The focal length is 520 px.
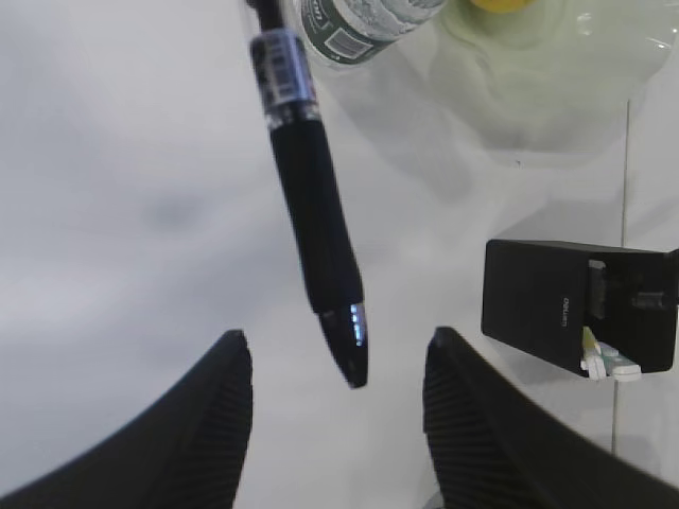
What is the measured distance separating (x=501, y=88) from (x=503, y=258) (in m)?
0.130

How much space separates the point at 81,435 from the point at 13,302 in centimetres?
9.0

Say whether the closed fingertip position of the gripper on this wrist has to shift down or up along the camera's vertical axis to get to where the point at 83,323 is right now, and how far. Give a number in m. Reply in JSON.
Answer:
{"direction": "down", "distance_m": 0.029}

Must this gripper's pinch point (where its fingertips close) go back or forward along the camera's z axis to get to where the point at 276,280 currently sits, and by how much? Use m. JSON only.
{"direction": "forward", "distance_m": 0.231}

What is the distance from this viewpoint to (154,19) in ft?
1.054

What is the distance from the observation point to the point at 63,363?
0.314 metres

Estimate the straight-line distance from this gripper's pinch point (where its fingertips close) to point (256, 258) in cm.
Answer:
23.3

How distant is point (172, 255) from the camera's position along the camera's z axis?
0.331 m

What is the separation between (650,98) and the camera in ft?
1.477

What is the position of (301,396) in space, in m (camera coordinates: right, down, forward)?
(-0.028, 0.112, 0.361)

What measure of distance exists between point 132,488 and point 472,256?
14.21 inches

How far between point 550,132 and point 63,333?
0.376m

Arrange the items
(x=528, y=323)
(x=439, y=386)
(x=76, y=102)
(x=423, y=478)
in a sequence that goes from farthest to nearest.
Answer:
(x=423, y=478) > (x=528, y=323) > (x=76, y=102) > (x=439, y=386)

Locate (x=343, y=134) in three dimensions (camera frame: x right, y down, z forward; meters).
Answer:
(0.001, -0.070, 0.362)

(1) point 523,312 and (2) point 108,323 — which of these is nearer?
(2) point 108,323

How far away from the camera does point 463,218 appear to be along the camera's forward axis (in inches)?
15.60

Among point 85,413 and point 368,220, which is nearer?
point 85,413

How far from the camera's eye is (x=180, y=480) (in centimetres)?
6.7

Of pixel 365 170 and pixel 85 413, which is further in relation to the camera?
pixel 365 170

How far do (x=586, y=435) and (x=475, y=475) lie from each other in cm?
42.4

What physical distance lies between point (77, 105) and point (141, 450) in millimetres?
292

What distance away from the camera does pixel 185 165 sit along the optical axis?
330 millimetres

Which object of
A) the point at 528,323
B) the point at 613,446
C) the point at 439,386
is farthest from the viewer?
the point at 613,446

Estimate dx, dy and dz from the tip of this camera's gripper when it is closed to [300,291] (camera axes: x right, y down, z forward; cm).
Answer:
(-2.7, 1.4, 23.7)

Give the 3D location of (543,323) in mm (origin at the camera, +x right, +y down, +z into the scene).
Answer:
(131, 58, 340)

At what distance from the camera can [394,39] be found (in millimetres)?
284

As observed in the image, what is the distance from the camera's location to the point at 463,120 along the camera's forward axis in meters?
0.392
